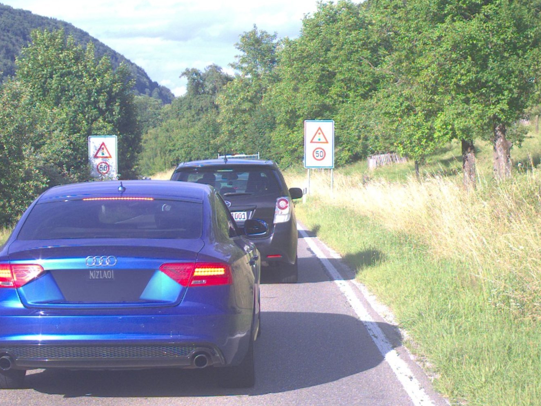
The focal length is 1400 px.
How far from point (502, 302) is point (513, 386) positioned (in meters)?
3.70

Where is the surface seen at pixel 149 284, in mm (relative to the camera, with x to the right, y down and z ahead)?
(-735, 490, 8494)

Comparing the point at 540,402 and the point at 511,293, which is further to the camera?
the point at 511,293

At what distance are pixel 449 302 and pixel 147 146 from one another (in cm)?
5658

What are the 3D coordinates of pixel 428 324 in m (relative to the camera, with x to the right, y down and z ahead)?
(1.42, 1.08, 12.53)

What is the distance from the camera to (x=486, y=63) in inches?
1248

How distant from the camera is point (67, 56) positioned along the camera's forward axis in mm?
67019

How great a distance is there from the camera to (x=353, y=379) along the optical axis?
992 cm

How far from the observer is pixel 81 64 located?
67.4 m

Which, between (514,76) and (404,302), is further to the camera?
(514,76)

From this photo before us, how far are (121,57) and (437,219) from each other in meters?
45.7

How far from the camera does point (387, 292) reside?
1612cm

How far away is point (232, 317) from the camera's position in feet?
27.7

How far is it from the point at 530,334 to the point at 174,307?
11.3ft

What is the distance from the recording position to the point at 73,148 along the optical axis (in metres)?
59.0

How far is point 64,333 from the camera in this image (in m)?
8.27

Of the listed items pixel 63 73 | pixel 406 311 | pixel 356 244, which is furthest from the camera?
pixel 63 73

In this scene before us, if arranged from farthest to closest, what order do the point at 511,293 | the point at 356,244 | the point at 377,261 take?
1. the point at 356,244
2. the point at 377,261
3. the point at 511,293

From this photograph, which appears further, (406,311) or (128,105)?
(128,105)

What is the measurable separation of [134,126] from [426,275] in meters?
53.4

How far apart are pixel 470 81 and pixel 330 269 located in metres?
13.4

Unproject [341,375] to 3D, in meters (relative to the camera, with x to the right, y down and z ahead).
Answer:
(0.52, 1.24, 10.17)

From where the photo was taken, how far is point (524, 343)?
10.2 m
